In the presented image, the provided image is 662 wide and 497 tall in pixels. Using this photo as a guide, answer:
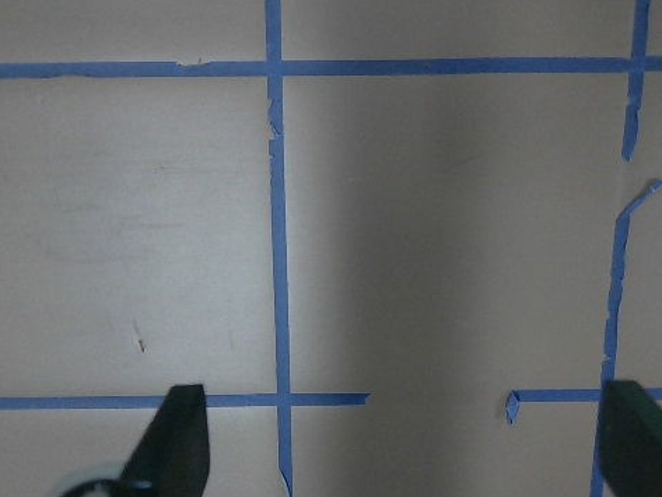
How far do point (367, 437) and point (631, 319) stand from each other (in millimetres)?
214

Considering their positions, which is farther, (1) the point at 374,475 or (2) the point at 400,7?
(1) the point at 374,475

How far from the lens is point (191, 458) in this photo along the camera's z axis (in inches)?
5.19

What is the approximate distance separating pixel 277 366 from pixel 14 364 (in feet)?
0.631

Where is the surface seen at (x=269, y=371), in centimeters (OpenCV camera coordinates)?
(-4.5, 9.1, 48.5)

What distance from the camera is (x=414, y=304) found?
470 mm

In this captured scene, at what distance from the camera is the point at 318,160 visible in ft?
1.462

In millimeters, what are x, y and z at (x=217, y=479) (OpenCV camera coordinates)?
(-87, 177, 509)

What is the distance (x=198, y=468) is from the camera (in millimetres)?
137

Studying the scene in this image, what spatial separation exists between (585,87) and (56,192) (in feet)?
1.196

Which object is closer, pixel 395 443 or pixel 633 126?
pixel 633 126

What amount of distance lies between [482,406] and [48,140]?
14.21 inches

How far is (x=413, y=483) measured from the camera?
1.661ft

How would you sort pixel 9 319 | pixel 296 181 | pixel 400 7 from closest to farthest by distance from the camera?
pixel 400 7 → pixel 296 181 → pixel 9 319

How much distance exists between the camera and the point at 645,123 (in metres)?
0.434

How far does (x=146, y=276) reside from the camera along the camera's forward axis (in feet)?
1.535

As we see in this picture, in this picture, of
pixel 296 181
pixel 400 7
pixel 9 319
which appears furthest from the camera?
pixel 9 319

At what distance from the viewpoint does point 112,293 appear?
0.471 m

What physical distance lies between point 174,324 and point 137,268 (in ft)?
0.157

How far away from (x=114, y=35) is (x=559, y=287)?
34.9 cm

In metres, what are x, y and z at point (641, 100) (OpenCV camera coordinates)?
(0.208, -0.099, 0.430)

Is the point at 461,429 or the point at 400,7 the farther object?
the point at 461,429

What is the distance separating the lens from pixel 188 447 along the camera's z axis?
129mm
